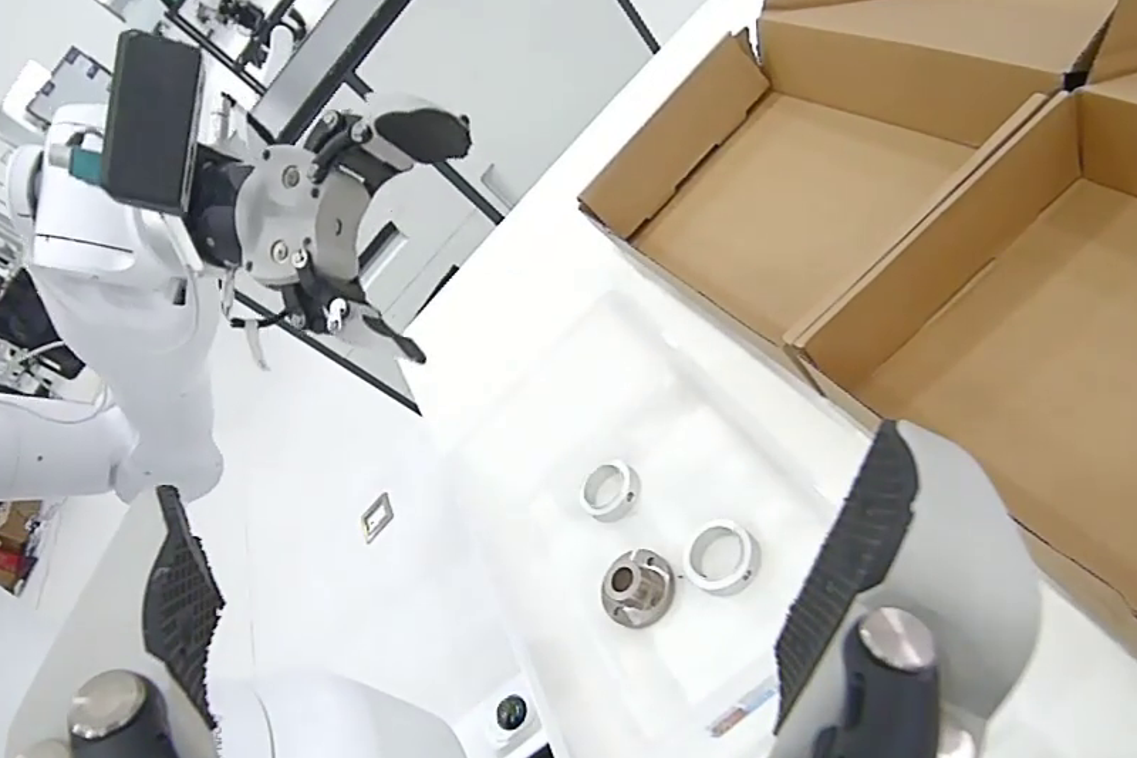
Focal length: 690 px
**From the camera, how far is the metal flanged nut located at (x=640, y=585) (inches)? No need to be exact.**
18

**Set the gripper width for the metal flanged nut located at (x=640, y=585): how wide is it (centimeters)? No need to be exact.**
6

